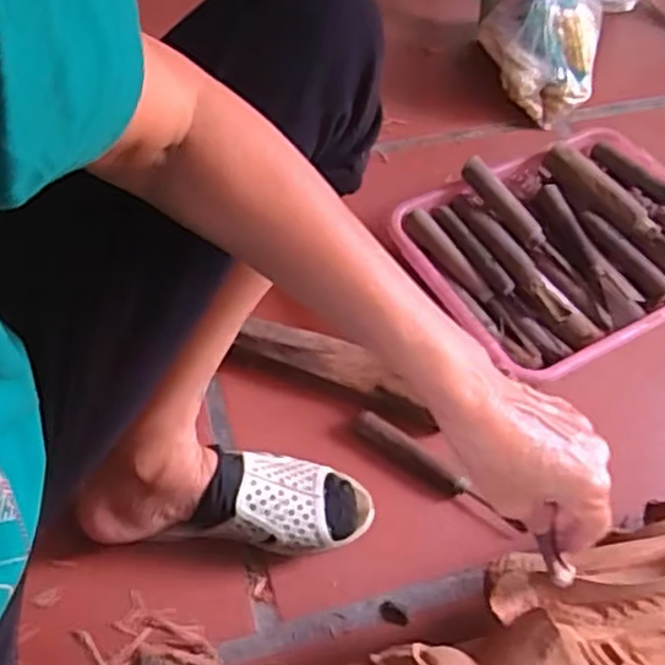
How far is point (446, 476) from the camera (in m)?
0.680
